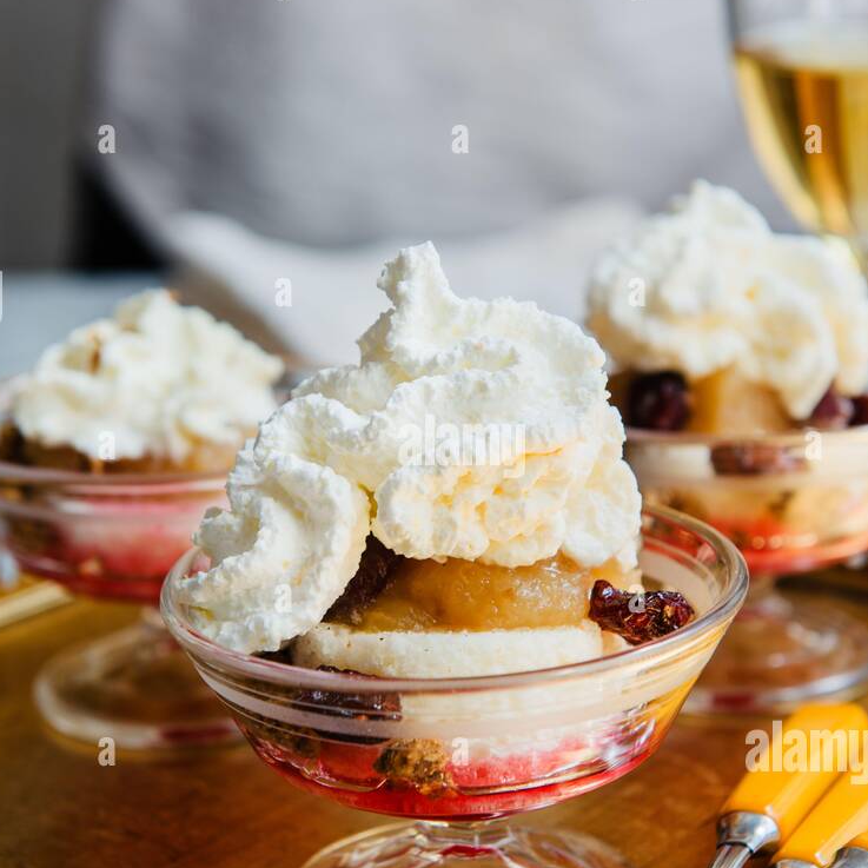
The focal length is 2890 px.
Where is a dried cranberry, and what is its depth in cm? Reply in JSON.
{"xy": [637, 611], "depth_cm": 49.2}
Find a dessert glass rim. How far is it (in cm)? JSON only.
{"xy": [479, 678], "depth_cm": 46.4}
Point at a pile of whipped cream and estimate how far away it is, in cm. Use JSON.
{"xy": [419, 459], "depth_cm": 48.1}
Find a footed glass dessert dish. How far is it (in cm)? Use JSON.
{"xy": [466, 775], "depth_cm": 47.7}
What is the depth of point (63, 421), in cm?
61.2
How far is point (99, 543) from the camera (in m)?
0.608
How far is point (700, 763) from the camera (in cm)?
58.0
